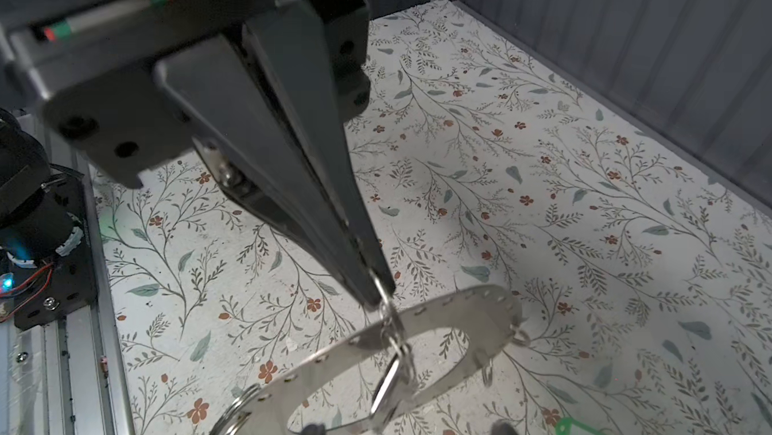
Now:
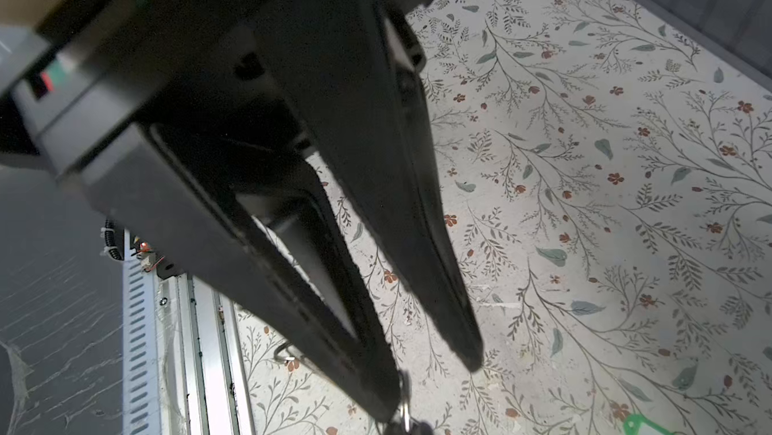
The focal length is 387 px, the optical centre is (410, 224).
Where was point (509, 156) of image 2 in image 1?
[430, 181]
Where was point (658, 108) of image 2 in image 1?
[555, 140]
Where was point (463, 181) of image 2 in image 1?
[386, 206]
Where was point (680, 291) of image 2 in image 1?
[590, 297]
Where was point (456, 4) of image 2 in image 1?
[372, 46]
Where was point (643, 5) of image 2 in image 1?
[534, 57]
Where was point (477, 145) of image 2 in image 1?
[399, 171]
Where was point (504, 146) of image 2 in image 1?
[424, 172]
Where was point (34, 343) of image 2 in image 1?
out of view
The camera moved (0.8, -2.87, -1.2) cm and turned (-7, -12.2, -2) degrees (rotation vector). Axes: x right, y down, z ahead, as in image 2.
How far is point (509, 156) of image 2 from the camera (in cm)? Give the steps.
Same point in image 1: (430, 181)
Lens distortion: small
Without the rotation = (430, 181) rotated by (7, 12.2, 2) degrees = (519, 132)
Parallax in y = 132 − 156 = -24 px
Pixels from centre = 132 − 224 = -92 px
Depth = (focal length × move down − pixels from centre × move ahead) ÷ parallax = (387 × (-2.87) − (-92) × (-1.2)) ÷ (-24) = (-1110.69 − 110.4) ÷ (-24) = -1221.09 ÷ (-24) = 50.9 cm
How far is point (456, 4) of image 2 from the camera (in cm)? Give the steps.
Same point in image 1: (372, 46)
Lens distortion: small, but non-square pixels can throw off triangulation
Depth by eye ≈ 68.9 cm
